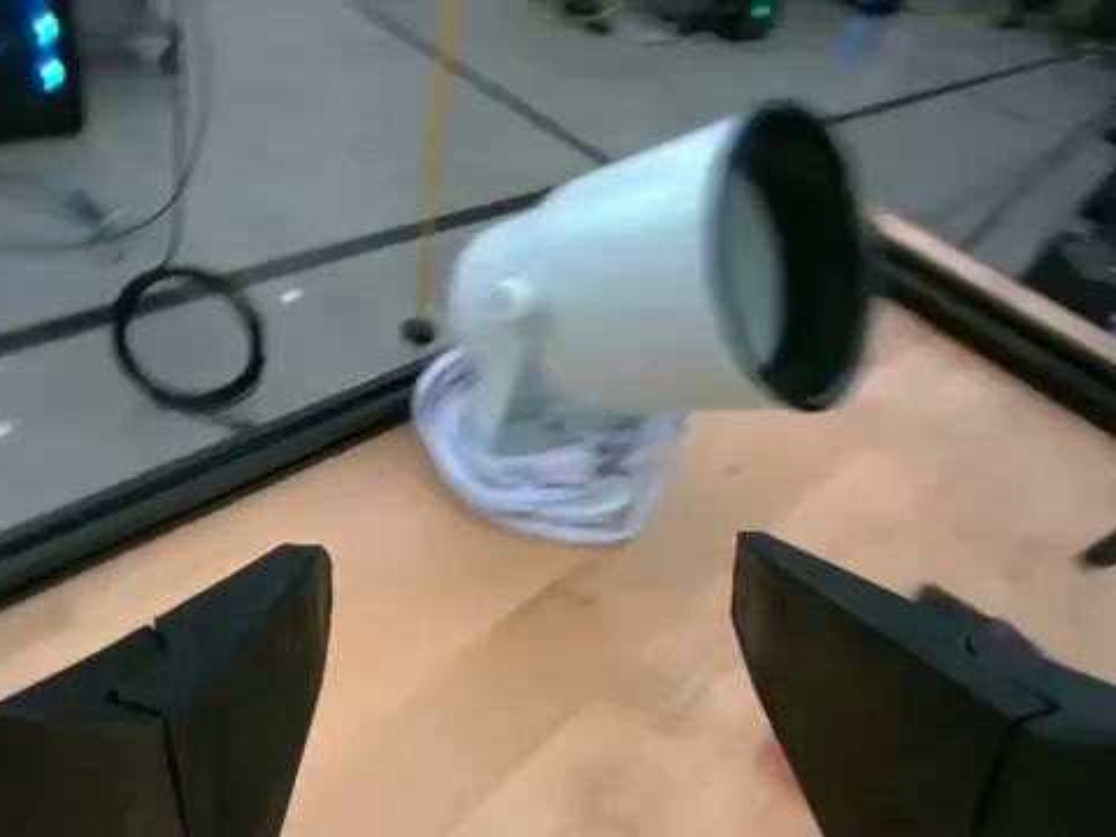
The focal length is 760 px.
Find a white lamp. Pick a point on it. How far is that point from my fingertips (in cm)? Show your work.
Where the fingertips would meet: at (529, 557), depth: about 11.0 cm
White lamp: at (656, 301), depth: about 25.2 cm
Forward = object depth - fingertip depth = 25.2 - 11.0 = 14.2 cm
Right of the fingertips: about 5.6 cm
Down from the fingertips: about -6.1 cm
Straight-line distance = sqrt(forward^2 + right^2 + down^2) = sqrt(14.2^2 + 5.6^2 + (-6.1)^2) = 16.4 cm
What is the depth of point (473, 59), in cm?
316.9
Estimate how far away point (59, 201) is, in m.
1.85
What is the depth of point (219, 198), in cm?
201.8
